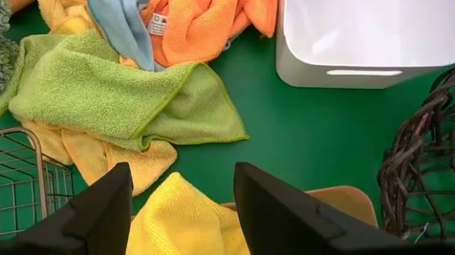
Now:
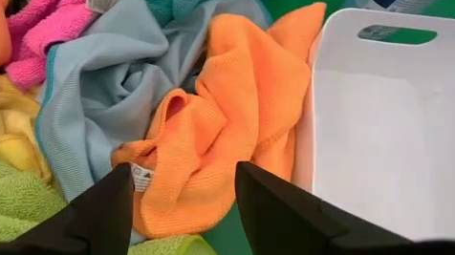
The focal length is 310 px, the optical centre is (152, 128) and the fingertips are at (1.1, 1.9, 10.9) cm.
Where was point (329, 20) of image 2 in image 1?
out of view
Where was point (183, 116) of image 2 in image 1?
out of view
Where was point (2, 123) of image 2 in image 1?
[65, 14]
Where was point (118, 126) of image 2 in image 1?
out of view
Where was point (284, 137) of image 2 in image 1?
out of view
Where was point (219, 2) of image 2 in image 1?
out of view
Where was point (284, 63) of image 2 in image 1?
out of view
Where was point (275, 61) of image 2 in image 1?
out of view
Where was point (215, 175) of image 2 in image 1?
[211, 16]
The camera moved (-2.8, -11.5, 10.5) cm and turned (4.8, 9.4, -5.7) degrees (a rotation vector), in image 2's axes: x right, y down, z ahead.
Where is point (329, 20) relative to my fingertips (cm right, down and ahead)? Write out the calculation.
Match in image 1: out of view, so can't triangulate
Depth ≈ 22.9 cm
Right of the camera ≈ 13.2 cm
Down from the camera ≈ -8.1 cm
Offset = (right, down, depth) - fingertips = (13.2, -8.1, 22.9) - (1.1, 1.9, 10.9) = (12.1, -10.0, 12.0) cm
Would closing now pinch that exact spot? no
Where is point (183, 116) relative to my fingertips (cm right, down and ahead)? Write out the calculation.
Match in image 1: out of view, so can't triangulate
Depth ≈ 22.6 cm
Right of the camera = (x - centre x) * depth / focal length = (183 - 152) * 22.6 / 310 = 2.3 cm
Down from the camera = (y - centre y) * depth / focal length = (116 - 128) * 22.6 / 310 = -0.9 cm
Offset = (right, down, depth) - fingertips = (2.3, -0.9, 22.6) - (1.1, 1.9, 10.9) = (1.2, -2.8, 11.7) cm
Would closing now pinch that exact spot? no
